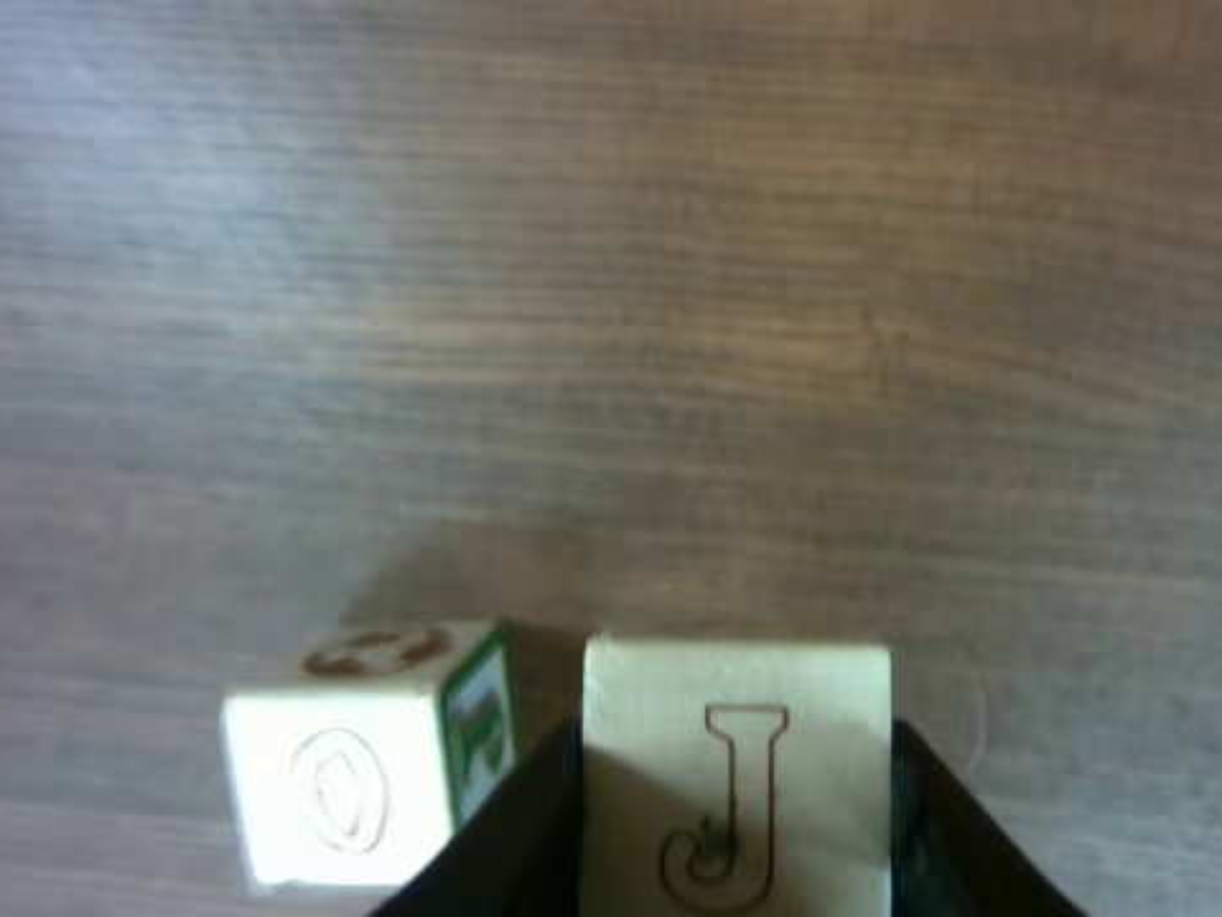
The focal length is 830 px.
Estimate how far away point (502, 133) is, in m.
0.127
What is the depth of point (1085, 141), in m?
0.123
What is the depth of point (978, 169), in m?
0.124
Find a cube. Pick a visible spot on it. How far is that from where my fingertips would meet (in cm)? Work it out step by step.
Where the fingertips would meet: pixel (736, 759), depth: about 9.5 cm
Cube: pixel (370, 737), depth: about 11.0 cm
Forward = object depth - fingertip depth = 11.0 - 9.5 = 1.5 cm
Right of the fingertips: about -4.9 cm
Down from the fingertips: about 0.3 cm
Total distance = sqrt(forward^2 + right^2 + down^2) = sqrt(1.5^2 + (-4.9)^2 + 0.3^2) = 5.1 cm
